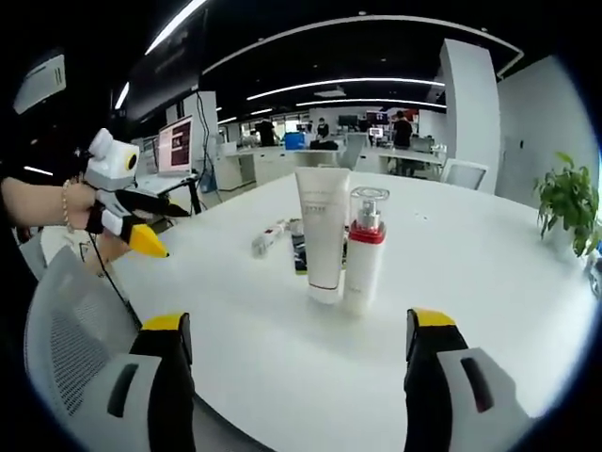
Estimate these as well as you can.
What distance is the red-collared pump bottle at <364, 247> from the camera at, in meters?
I'd estimate 0.196 m.
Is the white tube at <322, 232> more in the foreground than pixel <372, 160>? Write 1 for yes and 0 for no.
1
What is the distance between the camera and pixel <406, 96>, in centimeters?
440.0 cm or so.
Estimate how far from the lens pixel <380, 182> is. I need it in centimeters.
Approximately 88.9 cm.
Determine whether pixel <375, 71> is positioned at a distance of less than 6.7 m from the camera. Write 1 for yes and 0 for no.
1
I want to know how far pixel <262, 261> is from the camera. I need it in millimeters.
Maybe 384 mm.
